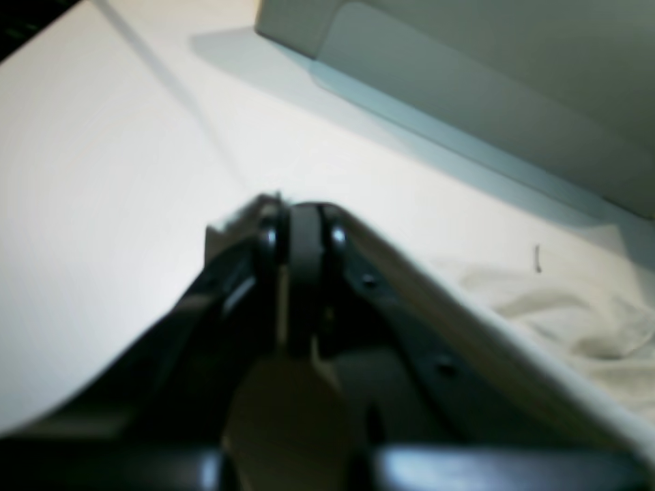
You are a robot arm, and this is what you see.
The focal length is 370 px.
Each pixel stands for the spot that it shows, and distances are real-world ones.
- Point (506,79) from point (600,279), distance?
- 314 millimetres
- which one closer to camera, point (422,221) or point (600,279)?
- point (422,221)
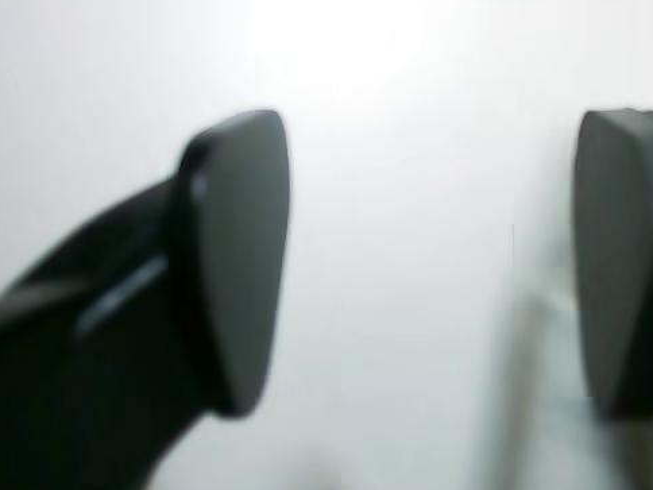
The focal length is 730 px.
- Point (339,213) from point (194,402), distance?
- 144 millimetres
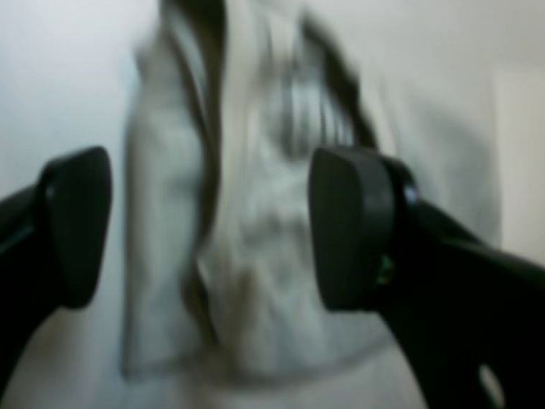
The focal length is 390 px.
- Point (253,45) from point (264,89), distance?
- 25 millimetres
